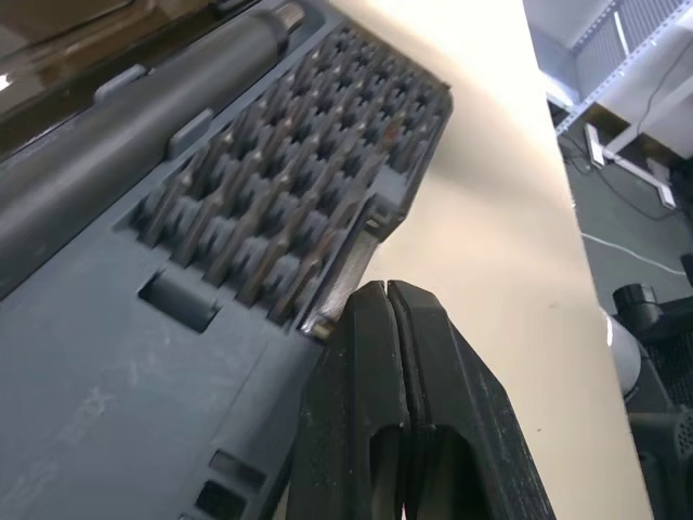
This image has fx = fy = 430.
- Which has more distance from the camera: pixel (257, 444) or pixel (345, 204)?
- Pixel (345, 204)
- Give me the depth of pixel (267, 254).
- 10.8 centimeters
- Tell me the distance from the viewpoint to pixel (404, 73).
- 17.5 centimeters
